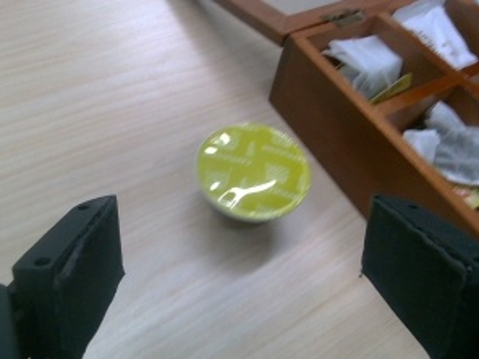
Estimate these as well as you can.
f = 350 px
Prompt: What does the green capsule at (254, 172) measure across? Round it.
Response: Roughly 2 inches.

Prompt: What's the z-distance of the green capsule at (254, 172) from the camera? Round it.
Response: 6 inches from the camera.

